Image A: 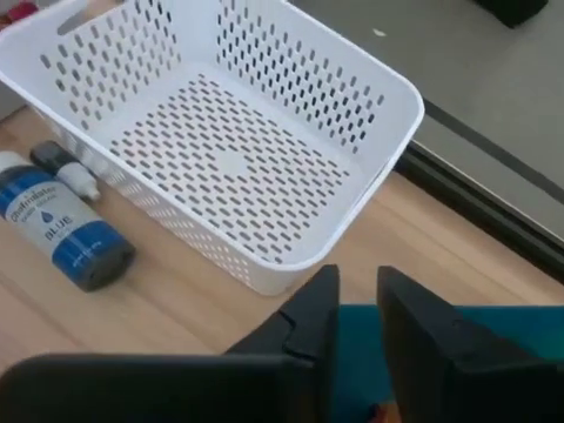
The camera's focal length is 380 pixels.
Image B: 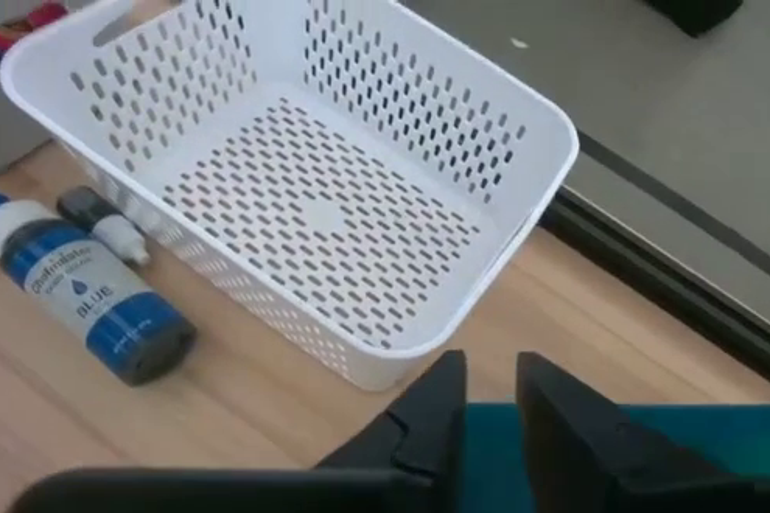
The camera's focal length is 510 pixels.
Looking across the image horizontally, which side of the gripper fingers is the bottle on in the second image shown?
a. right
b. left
b

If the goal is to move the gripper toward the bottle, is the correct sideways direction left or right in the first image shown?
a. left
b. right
a

